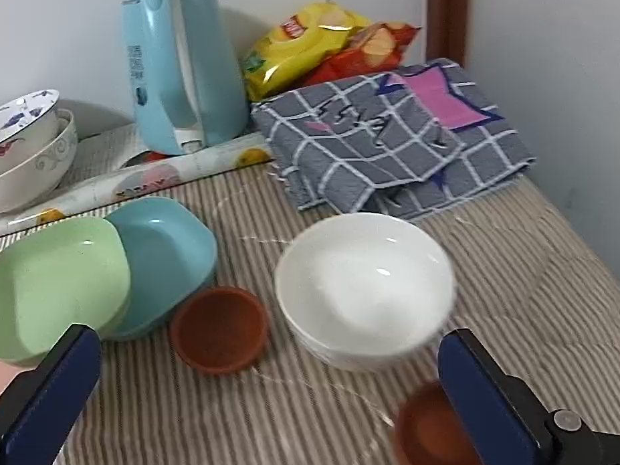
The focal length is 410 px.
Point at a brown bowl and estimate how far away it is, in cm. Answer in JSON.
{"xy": [221, 326], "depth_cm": 30.8}
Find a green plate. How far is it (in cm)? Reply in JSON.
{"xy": [61, 275], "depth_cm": 33.3}
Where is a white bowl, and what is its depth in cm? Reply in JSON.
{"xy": [362, 284], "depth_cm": 30.8}
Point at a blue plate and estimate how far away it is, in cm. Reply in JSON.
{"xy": [169, 248], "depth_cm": 38.2}
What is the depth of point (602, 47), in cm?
33.1
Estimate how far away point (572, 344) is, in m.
0.257
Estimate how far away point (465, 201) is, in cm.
39.1
